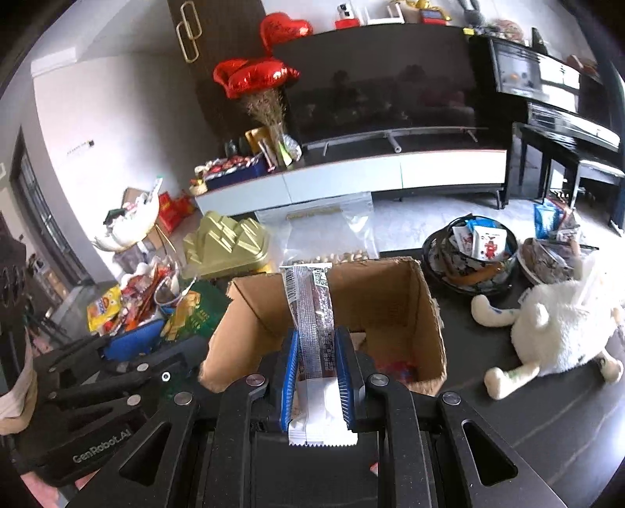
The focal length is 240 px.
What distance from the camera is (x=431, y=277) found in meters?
0.422

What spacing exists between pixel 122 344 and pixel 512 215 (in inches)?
66.27

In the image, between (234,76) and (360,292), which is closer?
(360,292)

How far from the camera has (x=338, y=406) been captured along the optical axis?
0.100 meters

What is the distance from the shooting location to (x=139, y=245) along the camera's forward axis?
1790 millimetres

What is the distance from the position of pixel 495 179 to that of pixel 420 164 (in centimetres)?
49.8

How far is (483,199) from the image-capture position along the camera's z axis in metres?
1.251

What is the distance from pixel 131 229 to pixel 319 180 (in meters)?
1.047

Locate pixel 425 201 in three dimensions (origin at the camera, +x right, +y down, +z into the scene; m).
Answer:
(0.691, -0.426, 1.371)

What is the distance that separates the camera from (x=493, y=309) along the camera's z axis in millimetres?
301

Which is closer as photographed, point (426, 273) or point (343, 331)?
point (343, 331)

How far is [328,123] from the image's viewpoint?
128.9cm

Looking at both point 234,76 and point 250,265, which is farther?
point 234,76

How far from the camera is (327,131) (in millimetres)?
1325

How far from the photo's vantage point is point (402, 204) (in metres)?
1.397

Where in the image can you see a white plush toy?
(555,324)

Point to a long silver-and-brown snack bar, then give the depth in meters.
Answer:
(313, 316), 0.123 meters

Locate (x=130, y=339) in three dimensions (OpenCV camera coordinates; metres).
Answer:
(-0.136, 0.051, 0.132)

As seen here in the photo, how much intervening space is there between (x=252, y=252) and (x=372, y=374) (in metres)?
0.384
